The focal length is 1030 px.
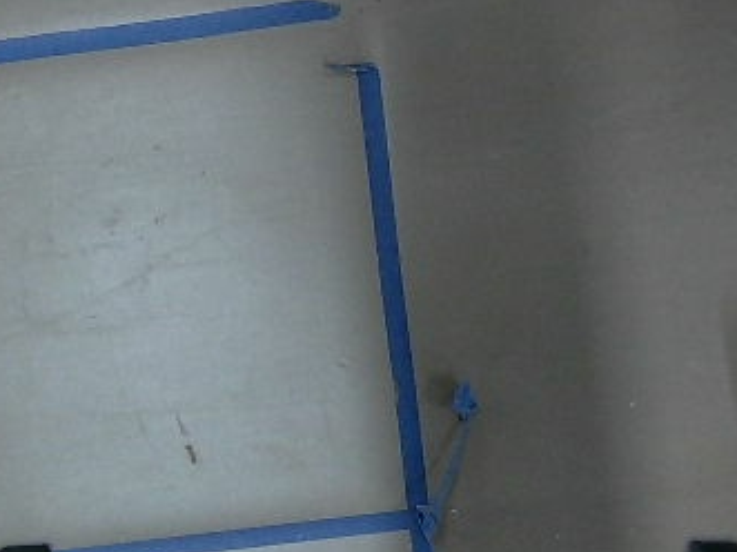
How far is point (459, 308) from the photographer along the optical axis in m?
0.473

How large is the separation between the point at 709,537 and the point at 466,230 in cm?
18.7

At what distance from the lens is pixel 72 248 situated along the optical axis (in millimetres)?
458

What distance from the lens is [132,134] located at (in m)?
0.447

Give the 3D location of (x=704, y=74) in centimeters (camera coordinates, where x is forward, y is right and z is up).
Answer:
(45.3, 14.5, 8.8)

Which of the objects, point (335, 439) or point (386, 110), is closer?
point (386, 110)

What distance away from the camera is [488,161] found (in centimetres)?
45.8

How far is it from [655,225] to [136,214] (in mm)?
231

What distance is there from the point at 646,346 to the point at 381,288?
12.3 cm

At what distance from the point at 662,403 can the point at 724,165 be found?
112 millimetres

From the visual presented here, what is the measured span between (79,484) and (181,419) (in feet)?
0.191

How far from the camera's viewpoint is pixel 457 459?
0.490m

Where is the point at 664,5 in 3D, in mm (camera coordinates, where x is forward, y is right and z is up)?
(446, 127, 116)

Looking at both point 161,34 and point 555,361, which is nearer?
point 161,34

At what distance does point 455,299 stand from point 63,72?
202mm

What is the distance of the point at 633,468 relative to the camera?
0.495m

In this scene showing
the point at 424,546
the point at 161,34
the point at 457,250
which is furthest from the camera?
the point at 424,546

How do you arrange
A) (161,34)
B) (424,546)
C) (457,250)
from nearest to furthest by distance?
(161,34) < (457,250) < (424,546)

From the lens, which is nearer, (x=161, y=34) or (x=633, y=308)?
(x=161, y=34)

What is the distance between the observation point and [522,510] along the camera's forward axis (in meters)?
0.497

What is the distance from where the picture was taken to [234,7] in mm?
437

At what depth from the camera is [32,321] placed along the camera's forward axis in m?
0.465

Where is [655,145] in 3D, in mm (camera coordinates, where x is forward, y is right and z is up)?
(460, 126, 58)
